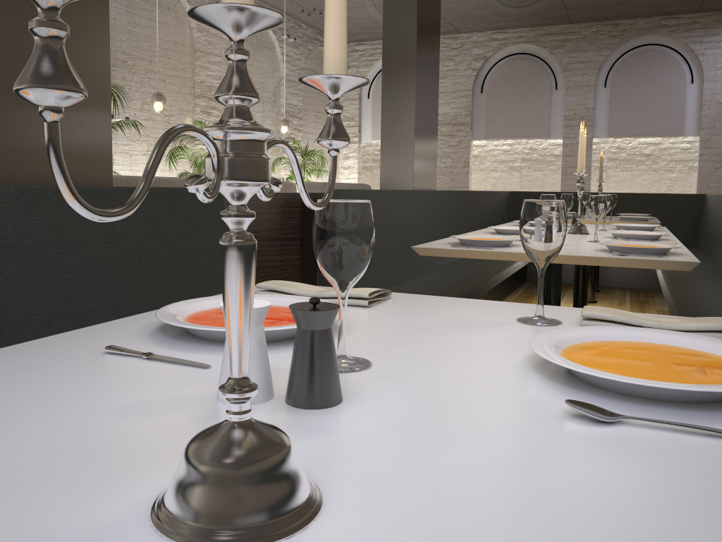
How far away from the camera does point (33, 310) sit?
1.47m

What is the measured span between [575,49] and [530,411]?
11169mm

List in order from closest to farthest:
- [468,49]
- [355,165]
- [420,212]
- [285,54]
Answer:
[420,212], [285,54], [468,49], [355,165]

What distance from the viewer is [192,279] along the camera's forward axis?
1997 millimetres

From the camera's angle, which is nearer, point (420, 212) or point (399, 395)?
point (399, 395)

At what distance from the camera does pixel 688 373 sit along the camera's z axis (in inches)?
31.0

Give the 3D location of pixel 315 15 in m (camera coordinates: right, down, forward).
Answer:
(-0.75, -3.81, 10.37)

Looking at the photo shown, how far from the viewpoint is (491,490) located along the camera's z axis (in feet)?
1.68

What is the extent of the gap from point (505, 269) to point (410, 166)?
4.63ft

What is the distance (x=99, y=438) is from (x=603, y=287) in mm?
6634

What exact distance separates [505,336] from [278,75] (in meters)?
9.57

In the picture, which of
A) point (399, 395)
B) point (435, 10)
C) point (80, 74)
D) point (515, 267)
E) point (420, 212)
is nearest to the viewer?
point (399, 395)

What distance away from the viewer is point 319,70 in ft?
37.3

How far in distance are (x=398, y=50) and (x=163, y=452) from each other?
17.1ft

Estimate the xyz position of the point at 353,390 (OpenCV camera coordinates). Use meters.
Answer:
(-0.01, 0.18, 0.76)

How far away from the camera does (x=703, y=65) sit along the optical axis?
393 inches

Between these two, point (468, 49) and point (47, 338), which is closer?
point (47, 338)

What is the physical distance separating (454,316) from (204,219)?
1121 millimetres

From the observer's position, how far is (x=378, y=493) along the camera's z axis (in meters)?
0.51

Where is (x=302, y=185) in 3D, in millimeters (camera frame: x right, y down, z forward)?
(-51, -52, 551)

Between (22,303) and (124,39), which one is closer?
(22,303)

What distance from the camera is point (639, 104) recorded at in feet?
34.3

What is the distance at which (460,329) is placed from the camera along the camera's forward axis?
43.6 inches
